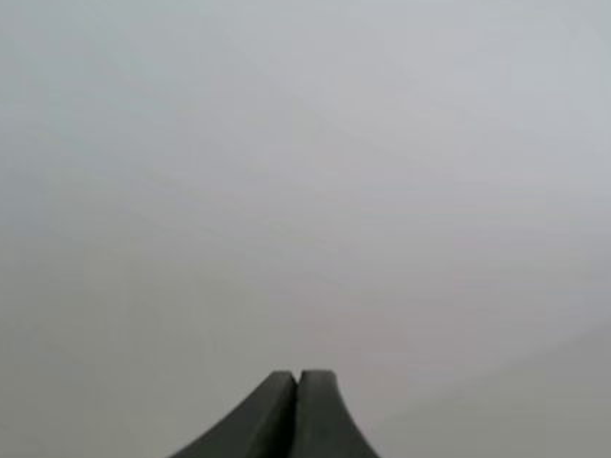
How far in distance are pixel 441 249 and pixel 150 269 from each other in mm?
230

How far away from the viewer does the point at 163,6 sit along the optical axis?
42.6 centimetres

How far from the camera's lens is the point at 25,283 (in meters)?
0.457

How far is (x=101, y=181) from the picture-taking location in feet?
1.458

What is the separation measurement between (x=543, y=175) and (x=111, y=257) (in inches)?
13.69

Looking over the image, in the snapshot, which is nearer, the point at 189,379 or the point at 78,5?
the point at 78,5

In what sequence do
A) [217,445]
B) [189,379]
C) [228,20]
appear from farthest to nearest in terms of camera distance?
[189,379] → [228,20] → [217,445]

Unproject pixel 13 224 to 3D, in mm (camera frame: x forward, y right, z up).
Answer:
(451, -222, 3)

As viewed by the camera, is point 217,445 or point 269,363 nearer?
point 217,445

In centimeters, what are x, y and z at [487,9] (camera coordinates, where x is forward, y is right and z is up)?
(42.0, 14.0, 16.9)

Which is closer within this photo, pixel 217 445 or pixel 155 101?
pixel 217 445

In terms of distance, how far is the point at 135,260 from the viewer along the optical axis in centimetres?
45.2

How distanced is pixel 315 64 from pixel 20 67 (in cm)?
21.6

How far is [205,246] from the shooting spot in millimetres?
448

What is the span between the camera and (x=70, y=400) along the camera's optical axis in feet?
1.541

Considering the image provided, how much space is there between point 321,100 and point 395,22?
0.081 metres

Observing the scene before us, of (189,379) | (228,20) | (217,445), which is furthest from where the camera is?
(189,379)

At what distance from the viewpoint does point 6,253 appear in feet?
1.491

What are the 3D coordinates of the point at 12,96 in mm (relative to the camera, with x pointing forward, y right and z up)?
(438, -215, 98)

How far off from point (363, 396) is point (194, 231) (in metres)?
0.192

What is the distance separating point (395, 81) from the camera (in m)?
0.428

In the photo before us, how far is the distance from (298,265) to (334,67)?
155 mm

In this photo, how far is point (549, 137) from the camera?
43.1 cm
